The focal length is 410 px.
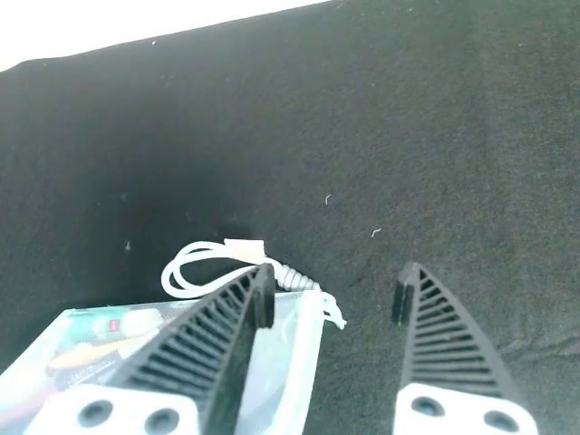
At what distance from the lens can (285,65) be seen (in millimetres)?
379

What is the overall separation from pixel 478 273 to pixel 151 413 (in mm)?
275

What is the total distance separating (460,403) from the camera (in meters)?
0.076

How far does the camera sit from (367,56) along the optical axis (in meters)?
0.360

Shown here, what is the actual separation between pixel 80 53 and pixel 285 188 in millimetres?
288

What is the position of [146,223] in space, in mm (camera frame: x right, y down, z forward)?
(-130, 10, 376)

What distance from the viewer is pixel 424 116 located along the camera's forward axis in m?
0.334

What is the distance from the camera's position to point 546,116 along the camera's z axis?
312 millimetres

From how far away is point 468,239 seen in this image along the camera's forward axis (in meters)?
0.303

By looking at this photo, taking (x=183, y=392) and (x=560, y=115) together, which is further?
(x=560, y=115)

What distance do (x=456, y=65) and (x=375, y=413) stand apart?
0.910 ft

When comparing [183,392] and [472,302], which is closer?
[183,392]

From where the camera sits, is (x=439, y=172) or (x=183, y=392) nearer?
(x=183, y=392)

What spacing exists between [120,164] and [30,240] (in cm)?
11.9

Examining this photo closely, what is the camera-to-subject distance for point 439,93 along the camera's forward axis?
336 mm

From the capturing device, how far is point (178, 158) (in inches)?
15.13

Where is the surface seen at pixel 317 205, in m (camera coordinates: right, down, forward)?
(0.024, -0.006, 0.339)

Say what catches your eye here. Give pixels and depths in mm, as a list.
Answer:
- tiny red label [114,323]: 321 mm
